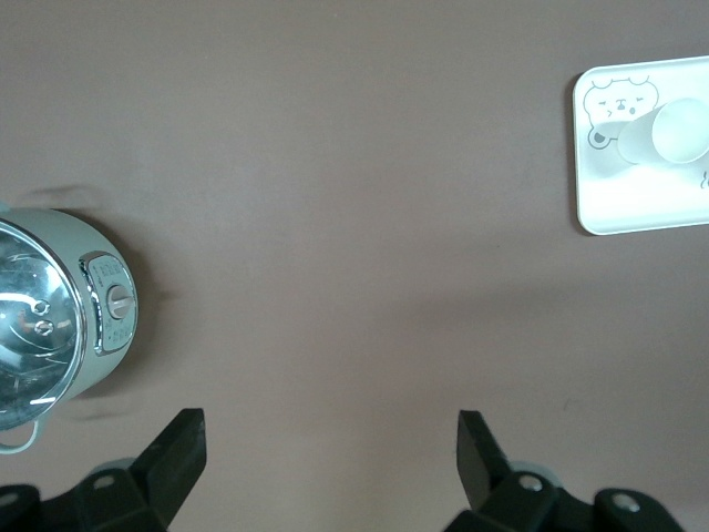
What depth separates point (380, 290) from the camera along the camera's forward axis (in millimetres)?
596

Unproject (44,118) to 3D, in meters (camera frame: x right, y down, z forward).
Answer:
(-0.408, -0.199, 0.554)

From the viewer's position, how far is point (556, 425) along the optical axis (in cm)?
62.8

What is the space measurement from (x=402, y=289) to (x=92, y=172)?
1.455 feet

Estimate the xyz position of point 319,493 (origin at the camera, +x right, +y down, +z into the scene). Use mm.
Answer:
(-57, 328, 629)

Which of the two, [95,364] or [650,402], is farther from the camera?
[650,402]

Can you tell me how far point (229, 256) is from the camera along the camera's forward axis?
0.58 metres

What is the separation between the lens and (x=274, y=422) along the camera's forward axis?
614 millimetres

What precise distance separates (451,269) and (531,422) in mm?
258

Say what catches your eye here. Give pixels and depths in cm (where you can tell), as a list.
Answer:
- glass lid [44, 321]
- tray [622, 210]: 58.9 cm

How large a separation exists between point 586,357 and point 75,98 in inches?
30.81

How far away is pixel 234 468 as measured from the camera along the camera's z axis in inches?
24.42

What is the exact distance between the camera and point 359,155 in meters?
0.57

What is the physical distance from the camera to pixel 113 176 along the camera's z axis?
56.6 centimetres

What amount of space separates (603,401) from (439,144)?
444 mm

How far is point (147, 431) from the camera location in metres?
0.61

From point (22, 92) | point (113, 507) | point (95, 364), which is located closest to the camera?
point (113, 507)

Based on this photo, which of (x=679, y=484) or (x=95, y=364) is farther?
(x=679, y=484)
